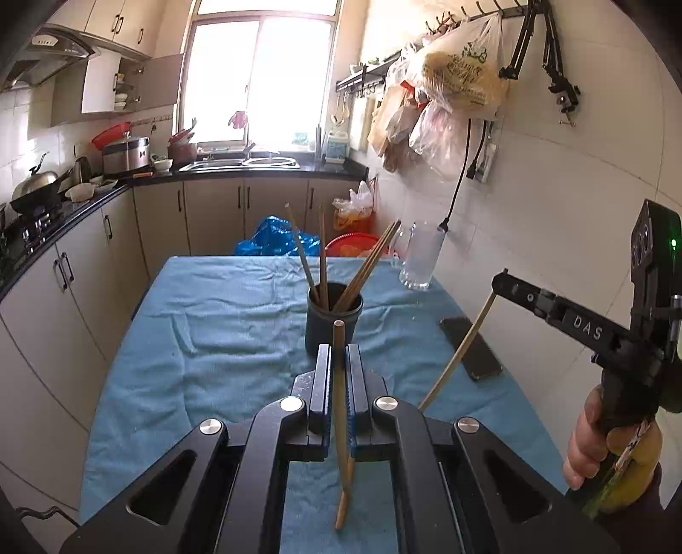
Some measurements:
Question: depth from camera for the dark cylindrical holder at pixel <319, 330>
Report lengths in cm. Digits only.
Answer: 37.6

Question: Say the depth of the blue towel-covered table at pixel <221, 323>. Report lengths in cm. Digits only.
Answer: 43.4

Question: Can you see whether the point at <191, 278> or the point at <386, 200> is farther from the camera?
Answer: point at <386, 200>

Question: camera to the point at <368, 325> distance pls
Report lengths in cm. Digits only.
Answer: 49.3

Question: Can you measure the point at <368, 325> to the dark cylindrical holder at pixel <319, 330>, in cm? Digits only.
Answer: 14.4

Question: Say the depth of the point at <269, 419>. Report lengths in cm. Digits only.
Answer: 6.9

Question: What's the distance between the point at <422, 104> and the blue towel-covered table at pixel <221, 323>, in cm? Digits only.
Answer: 87.4

